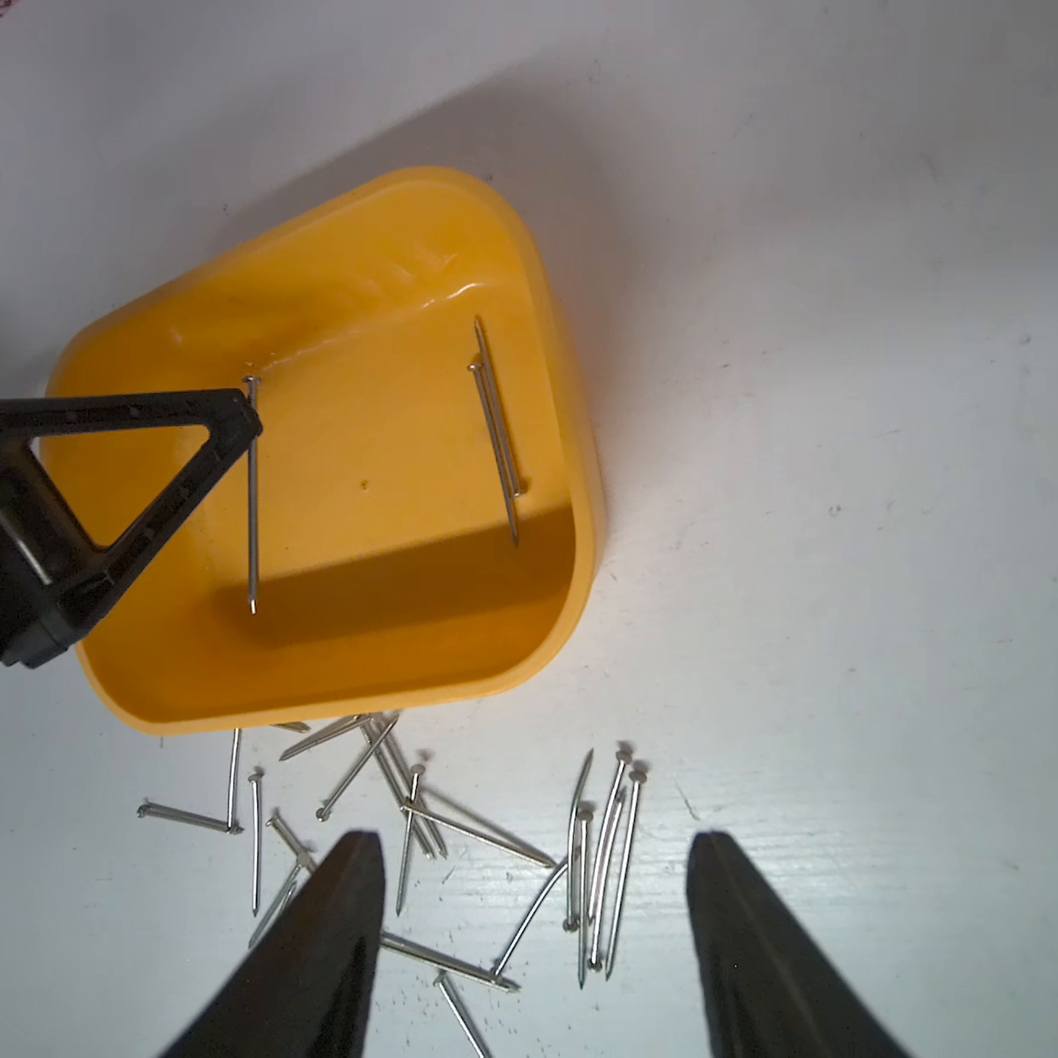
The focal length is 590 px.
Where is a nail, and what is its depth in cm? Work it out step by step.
Location: (640, 773)
Opposite edges: (604, 974), (639, 768)
Size in pixels = √((639 - 604)² + (974 - 768)²) = 209 px
True size ≈ 8.9 cm
Depth = focal length · true size / size in pixels = 590 · 8.9 / 209 = 25.1 cm
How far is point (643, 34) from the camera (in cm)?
22.6
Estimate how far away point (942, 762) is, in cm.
20.6
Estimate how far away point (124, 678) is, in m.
0.265
